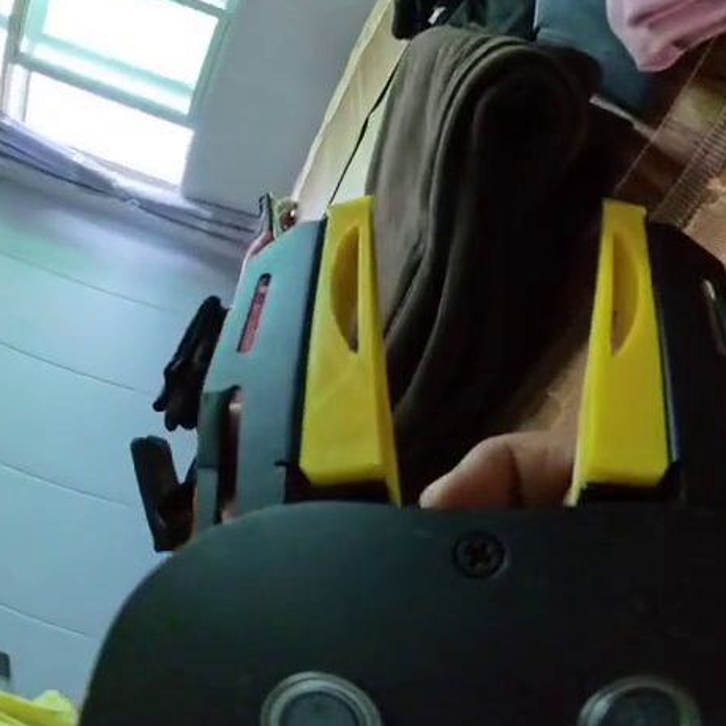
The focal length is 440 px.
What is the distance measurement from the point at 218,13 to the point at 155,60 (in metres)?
0.552

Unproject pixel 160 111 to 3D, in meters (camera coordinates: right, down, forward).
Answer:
(-1.465, -1.523, 2.569)

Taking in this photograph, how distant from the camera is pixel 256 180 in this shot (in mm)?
2863

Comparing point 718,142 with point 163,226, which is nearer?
point 718,142

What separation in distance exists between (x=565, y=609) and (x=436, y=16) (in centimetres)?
73.3

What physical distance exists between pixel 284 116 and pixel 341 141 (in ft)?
5.618

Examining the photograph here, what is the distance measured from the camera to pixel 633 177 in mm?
198

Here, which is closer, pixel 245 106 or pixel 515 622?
pixel 515 622

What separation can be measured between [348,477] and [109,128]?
350.5 cm

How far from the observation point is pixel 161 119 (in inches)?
102.49

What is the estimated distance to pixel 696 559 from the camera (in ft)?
0.145

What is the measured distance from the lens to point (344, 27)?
209.9 centimetres

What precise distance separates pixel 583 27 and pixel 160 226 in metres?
3.283

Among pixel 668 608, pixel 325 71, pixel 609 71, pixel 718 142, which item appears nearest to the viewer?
pixel 668 608

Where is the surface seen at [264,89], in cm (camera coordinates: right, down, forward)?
(-70.4, -160.5, 240.2)

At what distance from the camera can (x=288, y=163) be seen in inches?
109.07

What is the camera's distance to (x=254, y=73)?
232.5 centimetres

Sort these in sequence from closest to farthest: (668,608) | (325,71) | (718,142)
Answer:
(668,608) → (718,142) → (325,71)

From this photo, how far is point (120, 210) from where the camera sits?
292.4cm

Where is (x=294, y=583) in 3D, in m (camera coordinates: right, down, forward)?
(-0.010, 0.028, 0.056)

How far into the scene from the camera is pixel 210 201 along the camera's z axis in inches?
117.66

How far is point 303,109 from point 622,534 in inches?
115.54

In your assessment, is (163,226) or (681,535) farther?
(163,226)
